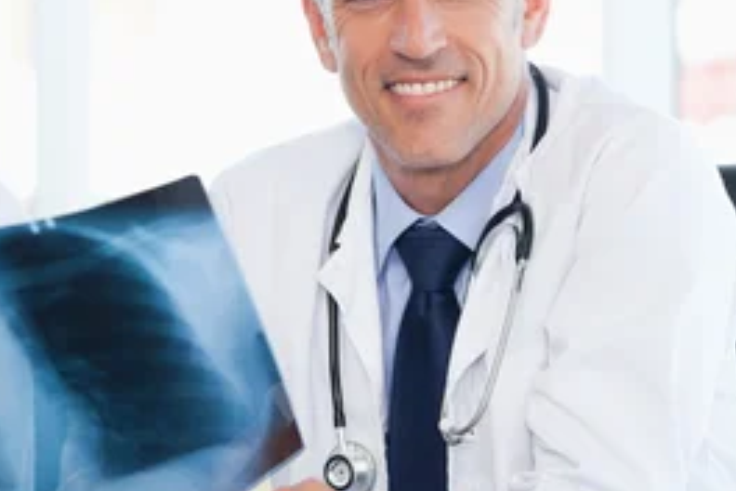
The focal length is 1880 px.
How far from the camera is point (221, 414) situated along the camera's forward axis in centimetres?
144

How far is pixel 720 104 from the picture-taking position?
356 cm

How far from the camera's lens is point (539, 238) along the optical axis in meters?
1.85

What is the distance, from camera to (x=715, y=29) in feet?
11.6

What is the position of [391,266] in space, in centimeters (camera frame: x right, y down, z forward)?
(2, 2, 195)

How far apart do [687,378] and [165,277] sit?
1.81 feet

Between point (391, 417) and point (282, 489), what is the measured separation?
0.25 m

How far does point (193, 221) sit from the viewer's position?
1384 mm

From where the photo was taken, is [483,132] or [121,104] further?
[121,104]

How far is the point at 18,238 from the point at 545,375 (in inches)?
21.8

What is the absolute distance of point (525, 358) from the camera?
1.79m

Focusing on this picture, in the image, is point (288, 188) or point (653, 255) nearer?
point (653, 255)

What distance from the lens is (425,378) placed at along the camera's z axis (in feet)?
6.03

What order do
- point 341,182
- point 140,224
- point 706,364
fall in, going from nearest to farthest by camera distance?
point 140,224 < point 706,364 < point 341,182

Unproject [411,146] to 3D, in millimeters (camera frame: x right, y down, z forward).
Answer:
(43, -98, 1858)

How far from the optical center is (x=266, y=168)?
2117 mm

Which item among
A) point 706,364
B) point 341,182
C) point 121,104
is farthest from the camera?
point 121,104

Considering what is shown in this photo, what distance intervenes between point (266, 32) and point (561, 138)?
6.92 ft

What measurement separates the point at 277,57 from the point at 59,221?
2.64 metres

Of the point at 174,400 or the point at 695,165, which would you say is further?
the point at 695,165

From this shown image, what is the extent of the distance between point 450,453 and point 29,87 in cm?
249

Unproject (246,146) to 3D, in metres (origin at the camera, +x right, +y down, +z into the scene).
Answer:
(-0.26, -0.21, 4.04)

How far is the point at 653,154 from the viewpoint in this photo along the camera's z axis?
1.85 m
